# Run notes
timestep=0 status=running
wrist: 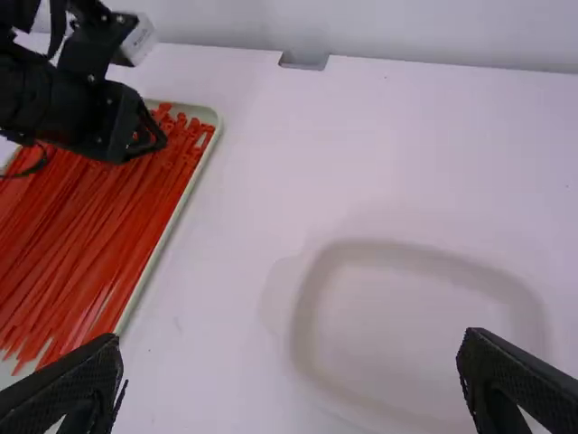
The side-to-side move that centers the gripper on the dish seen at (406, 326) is 9.7 centimetres right.
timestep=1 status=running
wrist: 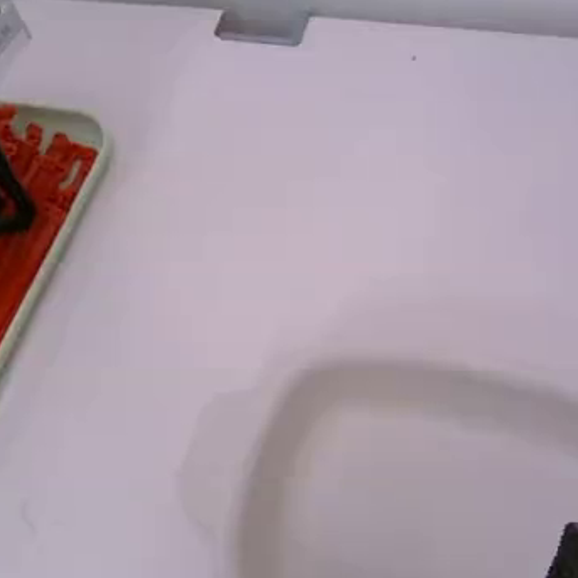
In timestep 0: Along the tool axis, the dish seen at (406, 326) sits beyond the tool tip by 16.0 centimetres.
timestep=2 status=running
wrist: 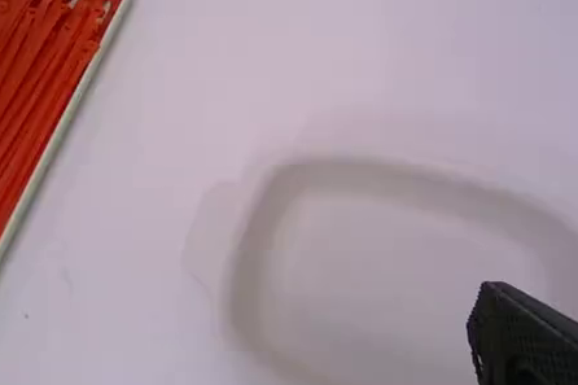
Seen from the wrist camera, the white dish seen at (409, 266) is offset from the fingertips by 10.6 centimetres right.
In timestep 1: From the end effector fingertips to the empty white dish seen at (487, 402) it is 24.0 centimetres.
